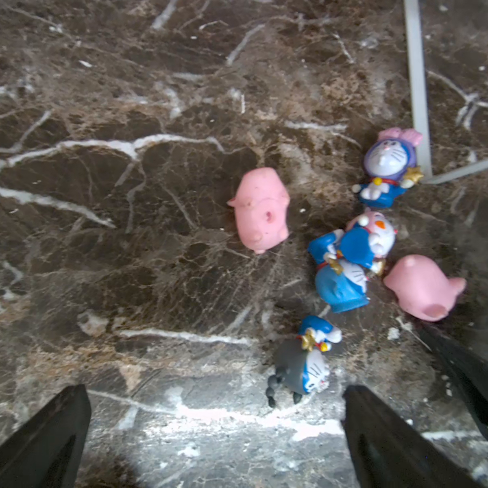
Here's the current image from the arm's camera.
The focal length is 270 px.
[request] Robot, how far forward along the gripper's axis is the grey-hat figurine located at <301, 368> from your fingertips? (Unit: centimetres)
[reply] Still 4.4 centimetres.
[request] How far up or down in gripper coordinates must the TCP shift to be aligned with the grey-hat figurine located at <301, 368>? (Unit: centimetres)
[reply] Move 3.8 centimetres down.
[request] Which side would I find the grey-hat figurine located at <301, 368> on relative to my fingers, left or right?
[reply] Should be right.
